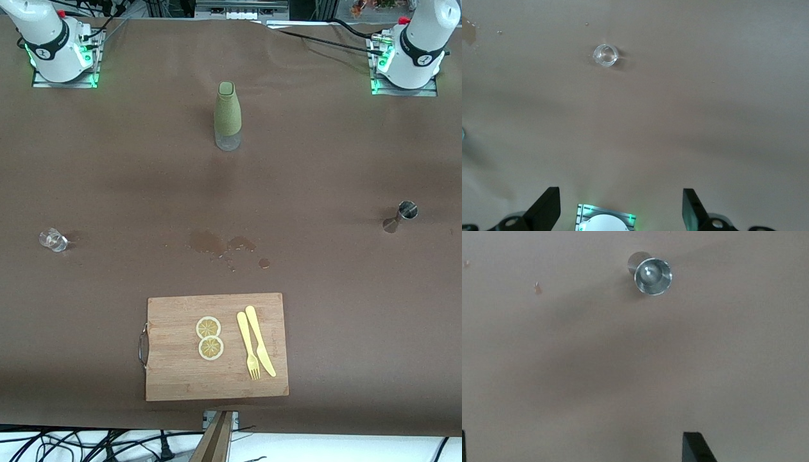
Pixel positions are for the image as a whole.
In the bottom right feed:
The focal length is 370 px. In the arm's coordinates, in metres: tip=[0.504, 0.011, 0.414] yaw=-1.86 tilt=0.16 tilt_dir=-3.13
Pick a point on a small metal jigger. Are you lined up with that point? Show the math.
Small metal jigger: pixel (653, 277)
Spot straight below the gripper: (578, 274)
Gap right in the image ≈ 0.117 m
Gap up in the image ≈ -0.009 m
Image right, in the arm's axes = (cos(yaw), sin(yaw)) = (cos(-1.86), sin(-1.86)) = (-0.285, -0.958)
Image up, in the arm's axes = (-sin(yaw), cos(yaw)) = (0.958, -0.285)
Move = gap right × image right + gap up × image up = 0.117 × (-0.285, -0.958) + (-0.009) × (0.958, -0.285) = (-0.042, -0.110) m
Goal = tip + move = (0.504, 0.011) + (-0.042, -0.110) = (0.462, -0.099) m
Distance to move = √((-0.042)² + (-0.110)²) = 0.118 m
Lined up (within 0.02 m)? 0.118 ≥ 0.02, so no
